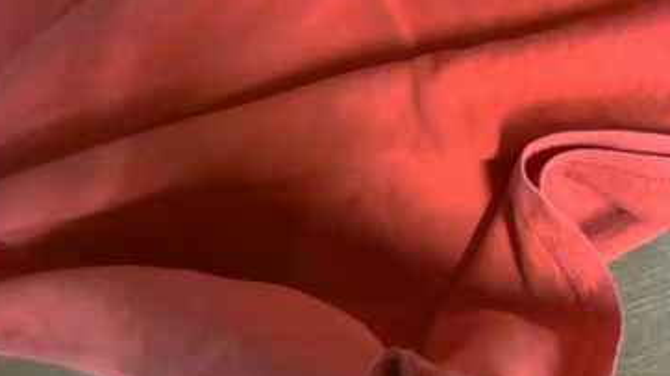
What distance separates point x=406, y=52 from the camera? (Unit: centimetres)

~23.0 cm

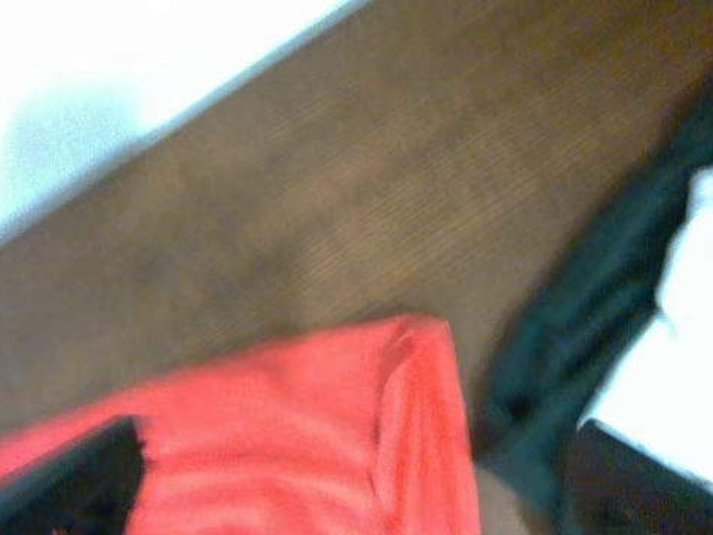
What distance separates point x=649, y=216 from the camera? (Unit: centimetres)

~21.3 cm

